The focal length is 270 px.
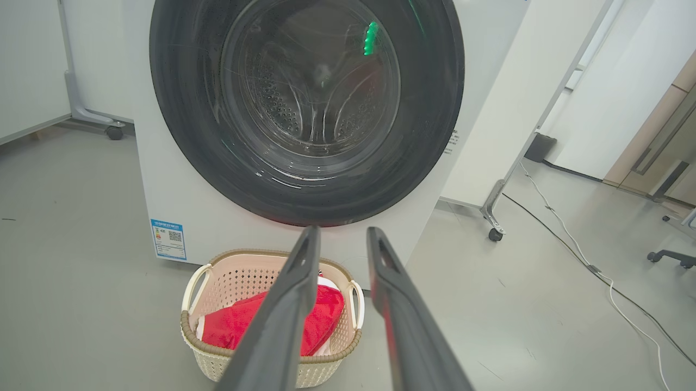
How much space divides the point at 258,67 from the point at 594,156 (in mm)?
3824

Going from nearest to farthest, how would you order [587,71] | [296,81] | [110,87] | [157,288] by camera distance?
[296,81]
[157,288]
[110,87]
[587,71]

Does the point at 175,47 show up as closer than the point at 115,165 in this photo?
Yes

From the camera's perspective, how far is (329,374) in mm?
447

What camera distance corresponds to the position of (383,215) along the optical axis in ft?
1.813

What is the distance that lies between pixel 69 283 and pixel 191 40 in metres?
0.540

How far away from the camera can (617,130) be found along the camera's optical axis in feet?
8.965

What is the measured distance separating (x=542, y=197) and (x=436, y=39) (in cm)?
205.8

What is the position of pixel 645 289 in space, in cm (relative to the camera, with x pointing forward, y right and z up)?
(115.5, 136.3, -36.6)

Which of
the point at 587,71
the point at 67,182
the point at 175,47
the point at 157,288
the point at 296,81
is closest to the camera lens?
the point at 175,47

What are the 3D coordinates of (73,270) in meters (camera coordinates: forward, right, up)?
(0.540, -0.587, -0.128)

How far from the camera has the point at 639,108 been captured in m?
2.593

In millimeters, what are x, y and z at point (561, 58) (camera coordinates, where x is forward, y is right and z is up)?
(890, 738, 528)

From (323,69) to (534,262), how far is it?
114.8 cm

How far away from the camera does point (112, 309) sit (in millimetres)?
497

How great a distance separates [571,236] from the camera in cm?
145.2

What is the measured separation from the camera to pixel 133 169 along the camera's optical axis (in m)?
0.903

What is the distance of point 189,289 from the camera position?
399 mm

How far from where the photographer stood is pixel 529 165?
2851 mm

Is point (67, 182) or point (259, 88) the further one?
point (67, 182)

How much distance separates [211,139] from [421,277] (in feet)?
2.245

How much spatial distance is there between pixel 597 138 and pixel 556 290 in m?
2.879
